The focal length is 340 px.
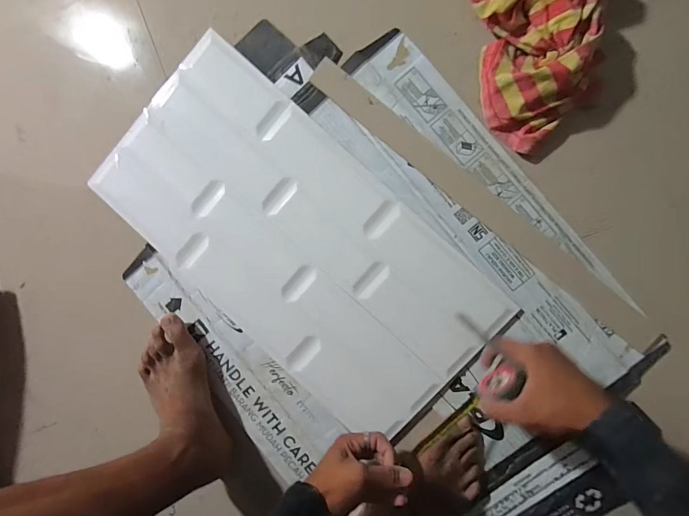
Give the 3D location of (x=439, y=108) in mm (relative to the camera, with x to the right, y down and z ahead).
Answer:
(133, -209, 492)

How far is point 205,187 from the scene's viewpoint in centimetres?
50.8

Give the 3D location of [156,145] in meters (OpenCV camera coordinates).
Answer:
(-0.280, -0.166, 0.512)

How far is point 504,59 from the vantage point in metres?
0.46

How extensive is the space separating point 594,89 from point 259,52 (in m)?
0.46

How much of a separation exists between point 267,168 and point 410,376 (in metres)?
0.37

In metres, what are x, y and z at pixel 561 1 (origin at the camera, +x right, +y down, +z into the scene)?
(0.256, -0.303, 0.421)

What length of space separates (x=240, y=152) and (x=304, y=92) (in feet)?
0.41

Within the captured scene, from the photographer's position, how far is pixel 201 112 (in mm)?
502

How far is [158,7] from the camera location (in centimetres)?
51.5

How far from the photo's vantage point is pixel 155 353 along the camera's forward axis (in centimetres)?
49.7

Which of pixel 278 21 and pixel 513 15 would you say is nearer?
pixel 513 15

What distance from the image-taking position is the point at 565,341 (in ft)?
1.61

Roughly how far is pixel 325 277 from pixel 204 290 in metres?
0.19

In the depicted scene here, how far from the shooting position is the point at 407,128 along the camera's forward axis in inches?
19.53

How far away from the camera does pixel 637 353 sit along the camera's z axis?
482mm

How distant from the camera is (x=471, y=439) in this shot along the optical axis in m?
0.49

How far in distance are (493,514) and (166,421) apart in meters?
0.49

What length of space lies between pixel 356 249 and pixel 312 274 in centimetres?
7.4
